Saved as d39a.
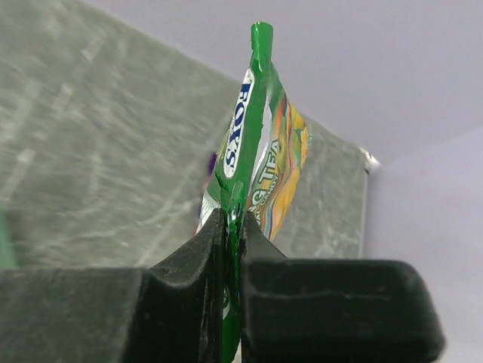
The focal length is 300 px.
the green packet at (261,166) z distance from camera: 5.5 inches.
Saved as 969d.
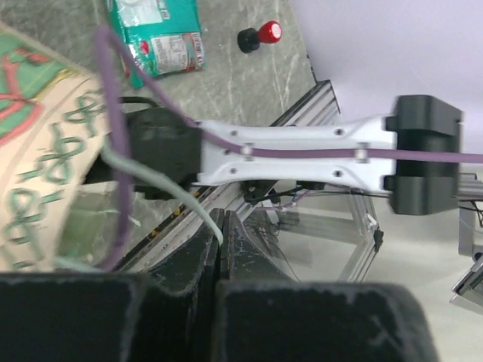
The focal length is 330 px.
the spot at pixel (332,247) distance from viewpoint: 49.0 inches.
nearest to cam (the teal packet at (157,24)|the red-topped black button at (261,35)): The teal packet.
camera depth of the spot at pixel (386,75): 28.6 inches.
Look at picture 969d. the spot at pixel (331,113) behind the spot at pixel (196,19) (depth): 12.9 inches.
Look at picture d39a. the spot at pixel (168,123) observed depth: 20.0 inches.
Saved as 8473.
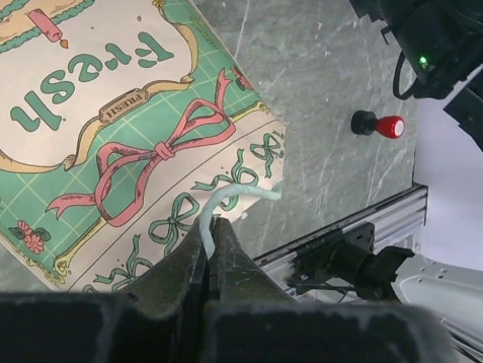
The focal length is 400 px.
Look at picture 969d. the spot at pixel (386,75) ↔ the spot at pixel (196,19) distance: 17.7 inches.
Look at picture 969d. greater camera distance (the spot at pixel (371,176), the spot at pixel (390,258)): The spot at pixel (390,258).
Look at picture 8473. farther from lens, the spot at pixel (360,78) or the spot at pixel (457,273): The spot at pixel (360,78).
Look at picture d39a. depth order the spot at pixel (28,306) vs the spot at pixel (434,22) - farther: The spot at pixel (434,22).
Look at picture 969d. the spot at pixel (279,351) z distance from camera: 1.4 inches.
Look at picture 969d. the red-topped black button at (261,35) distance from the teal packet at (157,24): 7.7 inches.
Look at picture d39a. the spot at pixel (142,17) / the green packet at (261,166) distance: 19.5 inches.
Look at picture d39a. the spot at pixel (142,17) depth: 20.0 inches.
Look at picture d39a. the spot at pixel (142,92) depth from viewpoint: 19.8 inches.
